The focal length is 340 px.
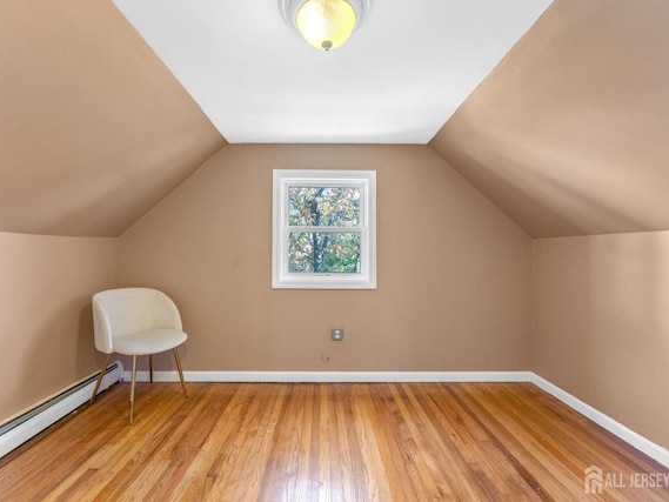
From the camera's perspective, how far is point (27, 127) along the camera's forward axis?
1.45 meters

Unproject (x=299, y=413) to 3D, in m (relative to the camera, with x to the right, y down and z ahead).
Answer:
(-0.25, 1.17, 2.45)

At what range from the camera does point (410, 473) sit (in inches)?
71.2

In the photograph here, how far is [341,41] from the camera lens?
1.38 meters

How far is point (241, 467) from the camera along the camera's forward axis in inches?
72.9

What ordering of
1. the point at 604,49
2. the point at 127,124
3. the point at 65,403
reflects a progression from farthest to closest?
the point at 65,403 → the point at 127,124 → the point at 604,49

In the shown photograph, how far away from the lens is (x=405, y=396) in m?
2.74

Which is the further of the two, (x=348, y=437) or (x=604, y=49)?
(x=348, y=437)

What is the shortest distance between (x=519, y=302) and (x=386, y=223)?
1.38 meters

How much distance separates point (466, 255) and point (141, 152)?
266 centimetres

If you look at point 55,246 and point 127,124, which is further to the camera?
point 55,246

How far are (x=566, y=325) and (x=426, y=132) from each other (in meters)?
1.87

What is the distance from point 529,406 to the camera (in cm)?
259

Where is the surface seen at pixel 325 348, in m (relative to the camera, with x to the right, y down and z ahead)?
(-0.08, 0.87, 3.04)

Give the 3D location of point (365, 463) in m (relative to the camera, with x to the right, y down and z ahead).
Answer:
(0.17, 1.17, 1.88)

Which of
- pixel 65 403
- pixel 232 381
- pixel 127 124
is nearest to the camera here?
pixel 127 124

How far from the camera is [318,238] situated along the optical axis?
3.18 metres

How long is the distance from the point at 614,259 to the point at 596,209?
0.41 metres

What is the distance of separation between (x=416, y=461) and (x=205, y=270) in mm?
2195

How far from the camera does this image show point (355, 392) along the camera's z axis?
2827mm

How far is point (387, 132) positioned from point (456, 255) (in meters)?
1.24

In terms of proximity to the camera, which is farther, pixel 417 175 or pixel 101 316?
pixel 417 175

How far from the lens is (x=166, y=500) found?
160cm
